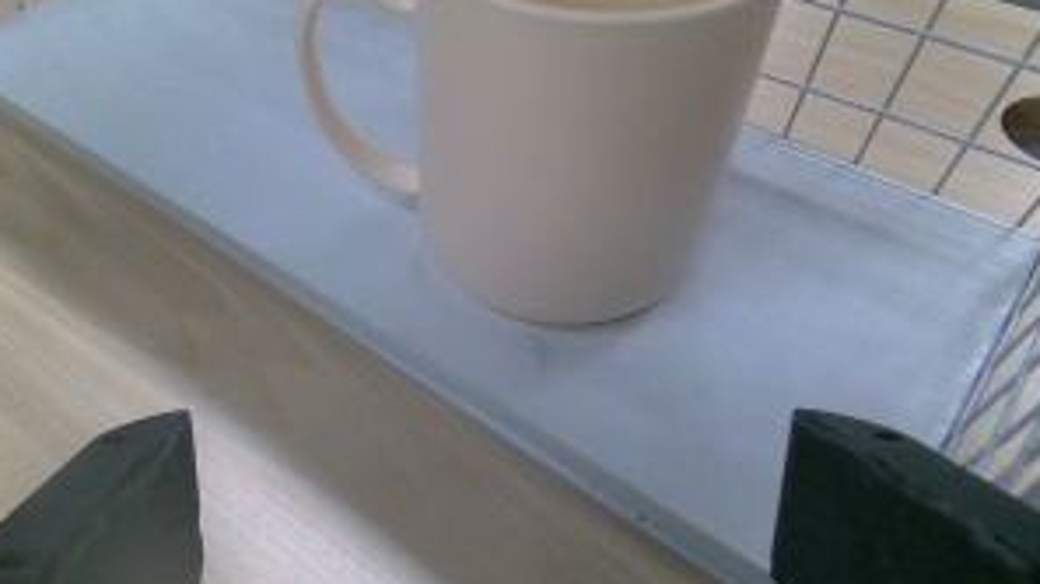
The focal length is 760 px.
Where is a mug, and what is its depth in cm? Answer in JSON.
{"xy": [586, 82], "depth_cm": 15.7}
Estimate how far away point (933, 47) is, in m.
0.32
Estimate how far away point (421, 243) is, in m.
0.24
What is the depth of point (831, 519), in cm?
8.8
